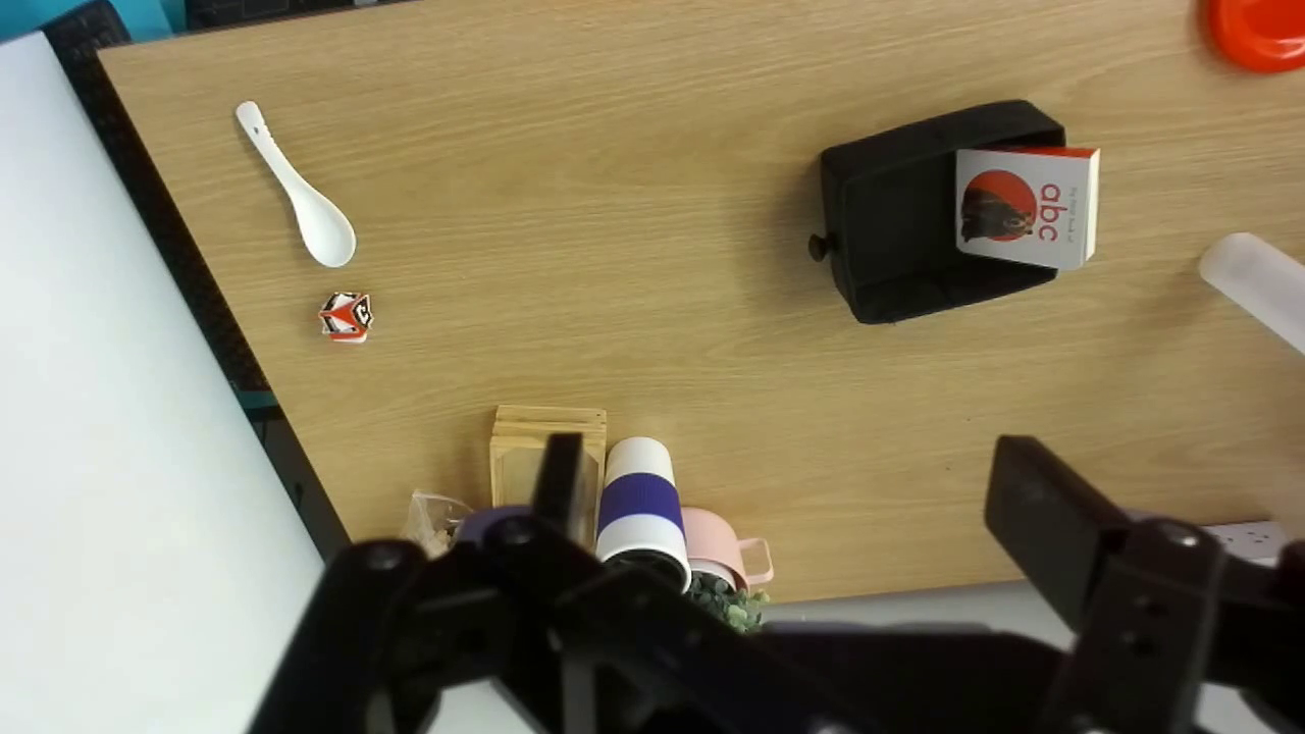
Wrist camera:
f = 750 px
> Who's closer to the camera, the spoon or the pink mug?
spoon
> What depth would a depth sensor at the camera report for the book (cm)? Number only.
58
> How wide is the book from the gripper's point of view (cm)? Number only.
11
